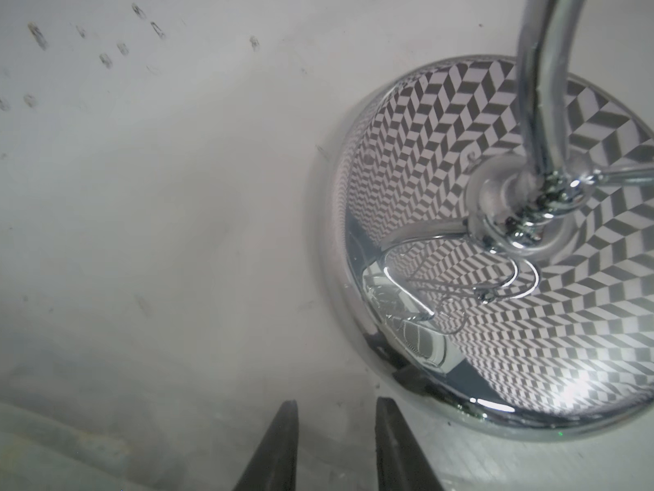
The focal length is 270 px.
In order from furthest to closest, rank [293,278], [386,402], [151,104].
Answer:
[151,104] → [293,278] → [386,402]

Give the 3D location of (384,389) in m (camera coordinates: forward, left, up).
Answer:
(0.099, -0.020, -0.048)

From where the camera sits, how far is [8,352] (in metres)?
0.10

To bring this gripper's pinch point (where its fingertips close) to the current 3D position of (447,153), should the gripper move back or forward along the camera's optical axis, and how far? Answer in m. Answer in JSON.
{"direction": "forward", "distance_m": 0.028}

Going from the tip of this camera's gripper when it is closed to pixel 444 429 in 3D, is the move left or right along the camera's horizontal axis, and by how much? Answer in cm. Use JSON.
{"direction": "right", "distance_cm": 4.1}

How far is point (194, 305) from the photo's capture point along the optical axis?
106 mm

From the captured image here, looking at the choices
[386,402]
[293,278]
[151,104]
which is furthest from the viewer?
[151,104]

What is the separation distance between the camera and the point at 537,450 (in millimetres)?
96

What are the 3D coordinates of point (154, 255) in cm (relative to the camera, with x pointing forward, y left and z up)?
(11.2, 7.4, -0.4)

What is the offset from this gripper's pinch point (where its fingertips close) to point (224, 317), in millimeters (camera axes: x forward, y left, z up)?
(11, 39, 26)

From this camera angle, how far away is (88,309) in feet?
0.34

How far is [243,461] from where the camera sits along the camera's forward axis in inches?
3.50

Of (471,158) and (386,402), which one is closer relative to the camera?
(386,402)

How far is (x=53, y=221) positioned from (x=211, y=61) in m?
0.11

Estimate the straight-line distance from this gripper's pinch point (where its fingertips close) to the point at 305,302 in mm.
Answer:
35

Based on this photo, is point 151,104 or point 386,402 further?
point 151,104

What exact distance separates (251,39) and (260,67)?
20 mm

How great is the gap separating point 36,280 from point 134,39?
12.8 centimetres

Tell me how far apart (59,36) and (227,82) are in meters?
0.10

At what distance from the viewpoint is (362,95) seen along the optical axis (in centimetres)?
14.5

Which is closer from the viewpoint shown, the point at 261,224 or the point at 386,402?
the point at 386,402

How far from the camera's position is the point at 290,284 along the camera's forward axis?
110 millimetres

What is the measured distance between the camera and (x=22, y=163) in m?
0.12

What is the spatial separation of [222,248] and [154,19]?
14.0cm

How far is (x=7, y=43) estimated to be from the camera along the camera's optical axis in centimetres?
14.1

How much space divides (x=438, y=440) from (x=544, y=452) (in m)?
0.04

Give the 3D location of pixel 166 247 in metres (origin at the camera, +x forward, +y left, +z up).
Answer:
(0.114, 0.069, -0.001)
